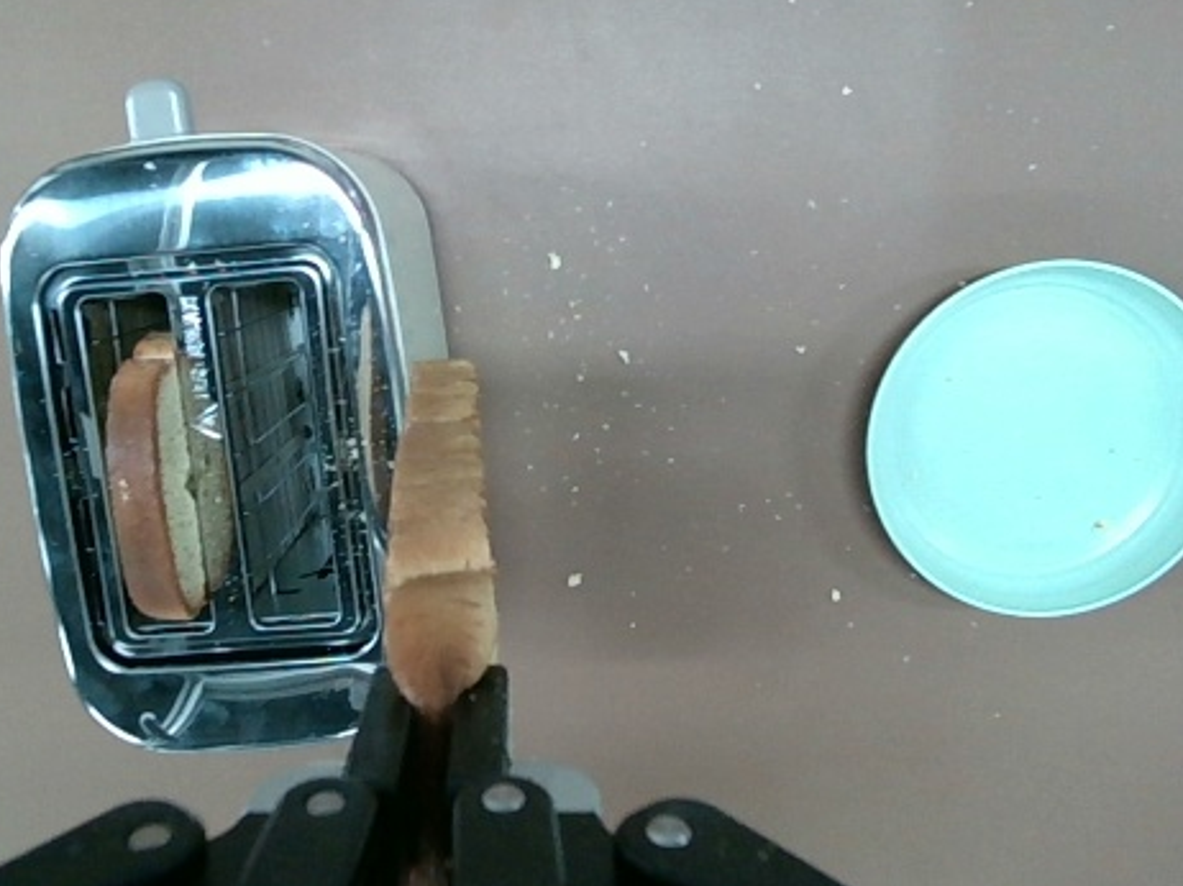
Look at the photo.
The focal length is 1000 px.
Is it true that the blue plate @ (1051,431) is anywhere but the left half of the image?
yes
To keep the blue plate @ (1051,431) in the shot while discarding one half, right or left, which half goes?
left
